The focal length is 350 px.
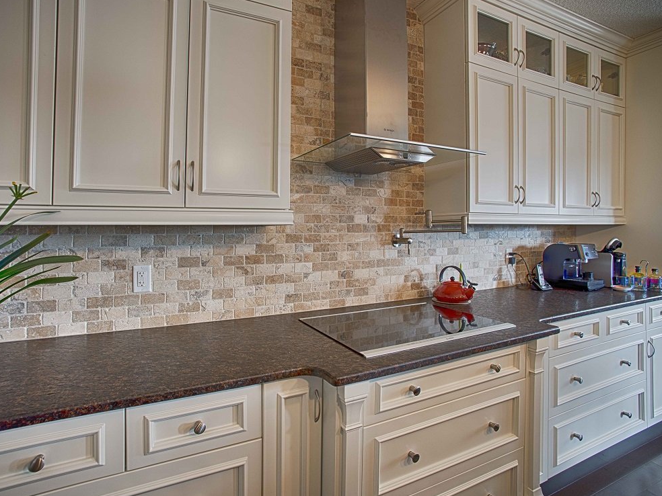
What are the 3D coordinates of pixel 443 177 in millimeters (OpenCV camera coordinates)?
(668, -435, 2178)

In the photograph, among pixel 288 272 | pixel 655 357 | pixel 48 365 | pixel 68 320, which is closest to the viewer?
pixel 48 365

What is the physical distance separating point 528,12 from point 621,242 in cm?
195

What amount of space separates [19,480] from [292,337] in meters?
0.90

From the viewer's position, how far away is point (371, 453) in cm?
123

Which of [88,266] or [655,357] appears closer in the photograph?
[88,266]

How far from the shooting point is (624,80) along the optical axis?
2.92 meters

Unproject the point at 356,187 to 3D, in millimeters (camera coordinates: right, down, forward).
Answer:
(133, -356, 2038)

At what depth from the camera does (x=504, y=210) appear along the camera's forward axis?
2221 mm

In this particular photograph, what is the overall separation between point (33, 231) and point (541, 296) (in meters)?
2.80

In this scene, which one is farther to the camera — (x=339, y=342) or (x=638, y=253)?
(x=638, y=253)

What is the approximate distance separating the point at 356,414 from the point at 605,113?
2974mm

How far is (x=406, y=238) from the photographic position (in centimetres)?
219

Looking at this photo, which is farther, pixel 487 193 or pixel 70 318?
pixel 487 193

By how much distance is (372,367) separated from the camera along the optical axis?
119 centimetres

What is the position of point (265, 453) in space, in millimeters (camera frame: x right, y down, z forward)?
(-215, 652, 1116)

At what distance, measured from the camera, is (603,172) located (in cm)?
281

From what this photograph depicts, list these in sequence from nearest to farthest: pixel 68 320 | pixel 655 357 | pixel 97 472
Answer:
1. pixel 97 472
2. pixel 68 320
3. pixel 655 357

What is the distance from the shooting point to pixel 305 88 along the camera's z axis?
1.83 meters

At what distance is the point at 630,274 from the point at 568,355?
1365mm

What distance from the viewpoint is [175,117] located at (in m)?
1.24

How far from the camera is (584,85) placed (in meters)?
2.66

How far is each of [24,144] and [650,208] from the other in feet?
12.5
